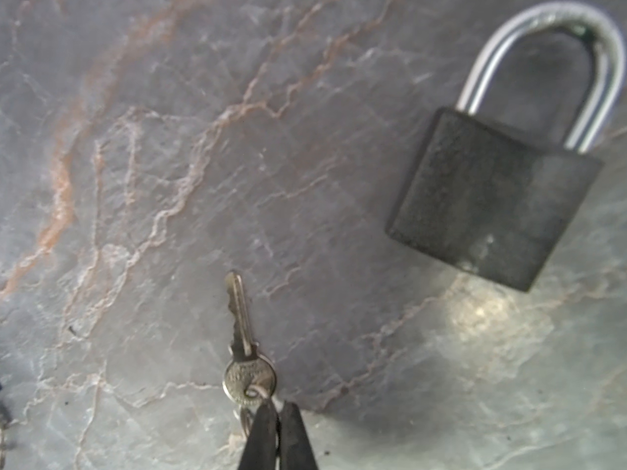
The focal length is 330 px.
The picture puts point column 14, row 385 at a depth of 12.1 cm.
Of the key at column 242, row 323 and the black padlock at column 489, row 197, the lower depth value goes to the black padlock.
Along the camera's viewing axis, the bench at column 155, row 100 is 8.8 cm out.
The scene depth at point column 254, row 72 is 8.3 cm.
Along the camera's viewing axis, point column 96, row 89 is 9.0 cm out.
